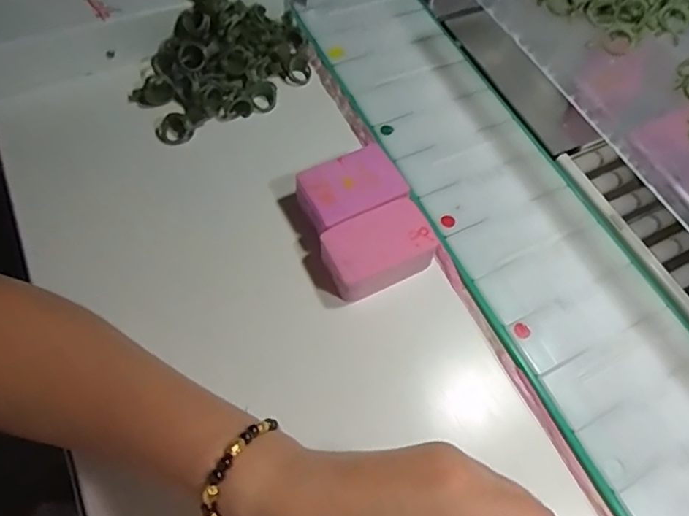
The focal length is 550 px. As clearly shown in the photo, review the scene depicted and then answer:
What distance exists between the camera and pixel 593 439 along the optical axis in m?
0.327

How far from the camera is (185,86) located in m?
0.444

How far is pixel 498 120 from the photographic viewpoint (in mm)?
447

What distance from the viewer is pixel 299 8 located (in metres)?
0.501

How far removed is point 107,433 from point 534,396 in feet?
0.799

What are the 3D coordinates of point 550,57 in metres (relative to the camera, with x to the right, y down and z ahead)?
(0.139, -0.136, 0.363)

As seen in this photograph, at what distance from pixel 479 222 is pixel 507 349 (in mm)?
96

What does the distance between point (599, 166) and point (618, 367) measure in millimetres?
177

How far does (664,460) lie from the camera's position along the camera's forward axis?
0.319 m

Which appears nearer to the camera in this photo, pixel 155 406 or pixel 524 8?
pixel 155 406

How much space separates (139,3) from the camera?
447mm

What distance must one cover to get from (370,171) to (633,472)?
0.823 ft

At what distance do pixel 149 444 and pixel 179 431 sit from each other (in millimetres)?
15

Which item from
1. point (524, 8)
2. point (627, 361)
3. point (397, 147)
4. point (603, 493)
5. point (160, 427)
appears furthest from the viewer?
point (397, 147)

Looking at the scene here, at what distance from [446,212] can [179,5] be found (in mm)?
273

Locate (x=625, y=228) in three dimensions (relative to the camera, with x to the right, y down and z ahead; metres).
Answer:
(0.214, -0.022, 0.408)

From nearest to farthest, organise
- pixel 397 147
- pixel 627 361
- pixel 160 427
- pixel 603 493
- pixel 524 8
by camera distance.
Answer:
pixel 160 427
pixel 603 493
pixel 627 361
pixel 524 8
pixel 397 147

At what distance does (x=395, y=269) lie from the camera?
14.48 inches

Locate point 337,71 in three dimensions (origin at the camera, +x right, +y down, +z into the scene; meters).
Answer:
(-0.006, -0.159, 0.470)

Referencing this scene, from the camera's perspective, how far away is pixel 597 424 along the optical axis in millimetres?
331

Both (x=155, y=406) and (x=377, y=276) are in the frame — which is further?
(x=377, y=276)

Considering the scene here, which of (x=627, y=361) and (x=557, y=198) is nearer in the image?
(x=627, y=361)

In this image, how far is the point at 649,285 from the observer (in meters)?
0.377
